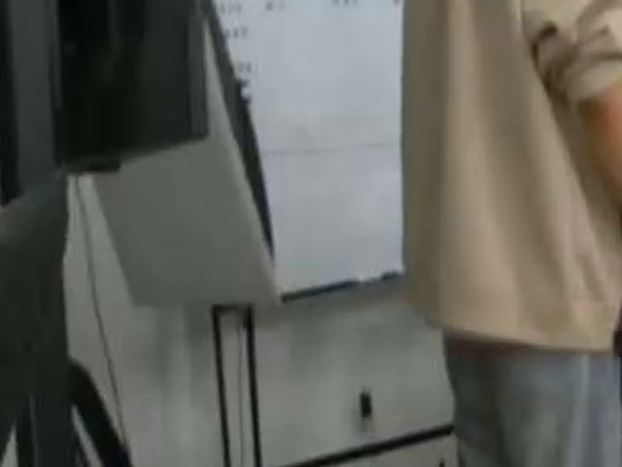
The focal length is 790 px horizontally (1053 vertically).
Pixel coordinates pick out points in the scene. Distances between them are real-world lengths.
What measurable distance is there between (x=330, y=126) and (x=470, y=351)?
1.665m

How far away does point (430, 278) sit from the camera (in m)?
1.369

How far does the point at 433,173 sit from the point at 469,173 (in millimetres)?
105

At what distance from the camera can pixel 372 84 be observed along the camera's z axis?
305.1 cm

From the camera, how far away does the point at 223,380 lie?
2.948 m

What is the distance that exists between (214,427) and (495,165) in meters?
2.137

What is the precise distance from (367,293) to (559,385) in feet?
6.662

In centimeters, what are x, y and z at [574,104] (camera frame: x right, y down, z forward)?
(39.9, -14.7, 118.4)

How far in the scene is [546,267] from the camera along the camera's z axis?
1234mm

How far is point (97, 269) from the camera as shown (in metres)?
2.988

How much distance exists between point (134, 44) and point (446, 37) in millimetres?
692

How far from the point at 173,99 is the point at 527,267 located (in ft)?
2.312

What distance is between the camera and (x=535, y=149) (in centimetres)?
121.8

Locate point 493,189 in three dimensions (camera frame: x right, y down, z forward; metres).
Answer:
(0.296, -0.054, 1.264)

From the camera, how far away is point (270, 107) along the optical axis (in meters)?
2.938

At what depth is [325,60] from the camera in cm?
298.6

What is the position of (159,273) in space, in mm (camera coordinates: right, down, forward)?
(-398, 78, 2089)

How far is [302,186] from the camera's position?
2.986m
